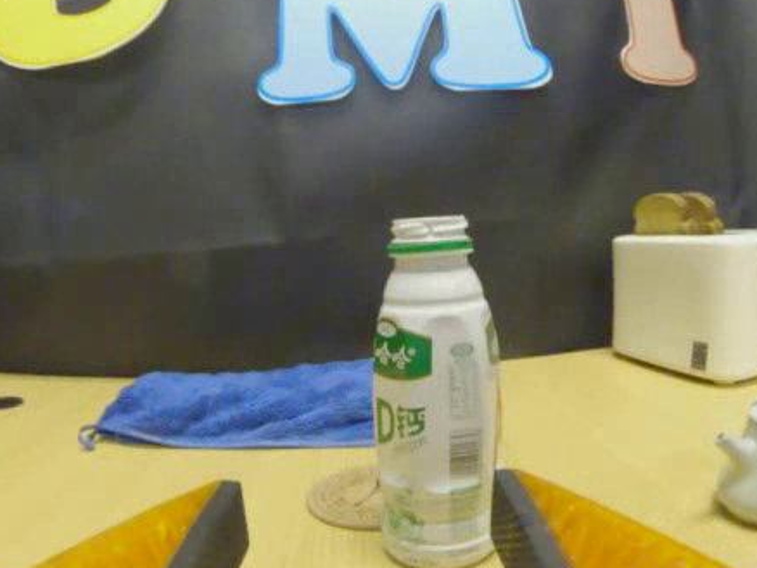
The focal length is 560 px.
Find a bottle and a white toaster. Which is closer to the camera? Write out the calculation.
Bottle: at (434, 351), depth ≈ 24.2 cm
White toaster: at (704, 285), depth ≈ 50.4 cm
Compare the depths: 24.2 < 50.4
Answer: bottle
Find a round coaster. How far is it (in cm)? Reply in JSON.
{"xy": [343, 498], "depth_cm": 35.4}
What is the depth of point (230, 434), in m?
0.47
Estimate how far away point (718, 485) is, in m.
0.26
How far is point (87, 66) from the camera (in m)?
0.65
